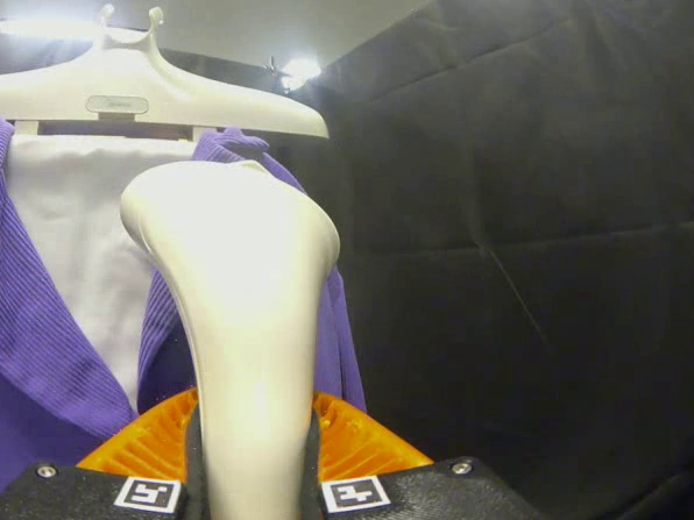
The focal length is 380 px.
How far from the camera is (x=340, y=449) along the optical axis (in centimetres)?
9.8

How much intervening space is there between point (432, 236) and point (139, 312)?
0.540m

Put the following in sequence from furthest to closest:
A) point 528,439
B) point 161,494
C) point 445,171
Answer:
point 445,171, point 528,439, point 161,494

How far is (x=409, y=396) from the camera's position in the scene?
0.654m

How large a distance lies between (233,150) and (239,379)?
187mm

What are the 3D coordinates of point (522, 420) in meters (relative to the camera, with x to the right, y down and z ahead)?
(0.296, 0.294, 0.514)

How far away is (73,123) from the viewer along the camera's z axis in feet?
0.672

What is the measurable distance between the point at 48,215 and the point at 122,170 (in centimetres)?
6.0

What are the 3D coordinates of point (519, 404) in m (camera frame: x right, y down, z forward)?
(0.286, 0.261, 0.519)

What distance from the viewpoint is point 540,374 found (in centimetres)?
50.4

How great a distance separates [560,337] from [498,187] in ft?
0.909

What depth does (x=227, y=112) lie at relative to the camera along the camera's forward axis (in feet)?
0.904

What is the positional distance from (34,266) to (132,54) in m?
0.213

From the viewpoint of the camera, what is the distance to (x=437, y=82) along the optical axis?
2.203ft

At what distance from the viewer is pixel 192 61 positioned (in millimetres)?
884

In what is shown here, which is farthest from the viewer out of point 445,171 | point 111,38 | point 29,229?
point 445,171

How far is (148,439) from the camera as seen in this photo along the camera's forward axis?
3.50 inches

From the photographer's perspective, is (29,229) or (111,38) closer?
(29,229)

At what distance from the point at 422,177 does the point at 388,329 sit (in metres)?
0.329

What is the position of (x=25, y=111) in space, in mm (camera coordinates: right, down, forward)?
(-225, -120, 180)

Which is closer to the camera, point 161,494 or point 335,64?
point 161,494

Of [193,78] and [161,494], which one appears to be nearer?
[161,494]

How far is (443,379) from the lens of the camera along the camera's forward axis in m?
0.610
